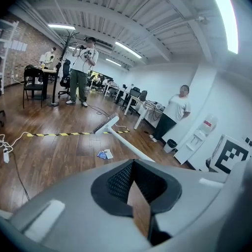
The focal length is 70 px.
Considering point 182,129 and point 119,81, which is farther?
point 119,81

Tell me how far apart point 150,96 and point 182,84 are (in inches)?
53.70

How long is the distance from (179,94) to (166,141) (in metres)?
1.28

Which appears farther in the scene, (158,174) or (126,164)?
(126,164)

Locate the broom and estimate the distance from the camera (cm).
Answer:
(110,125), 57.5 cm

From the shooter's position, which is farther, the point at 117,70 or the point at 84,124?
the point at 117,70

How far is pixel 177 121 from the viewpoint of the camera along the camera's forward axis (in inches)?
59.47

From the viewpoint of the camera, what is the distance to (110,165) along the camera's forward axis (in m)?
0.09

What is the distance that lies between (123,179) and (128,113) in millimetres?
3061

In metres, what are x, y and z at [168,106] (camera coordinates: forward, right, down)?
(1.554, 1.000, -0.471)

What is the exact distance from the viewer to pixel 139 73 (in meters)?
3.89

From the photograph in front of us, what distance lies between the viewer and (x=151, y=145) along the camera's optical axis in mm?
1632

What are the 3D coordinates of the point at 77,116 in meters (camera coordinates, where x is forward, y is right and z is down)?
(1.458, -1.035, -0.200)

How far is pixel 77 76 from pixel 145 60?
3.71 meters

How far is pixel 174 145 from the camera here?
1496mm

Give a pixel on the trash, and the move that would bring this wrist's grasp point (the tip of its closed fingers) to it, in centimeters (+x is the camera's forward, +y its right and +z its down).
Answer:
(104, 154), offset (86.4, -31.3, 34.5)

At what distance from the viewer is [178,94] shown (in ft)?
4.80

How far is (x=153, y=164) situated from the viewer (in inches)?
3.43

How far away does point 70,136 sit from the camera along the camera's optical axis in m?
0.97
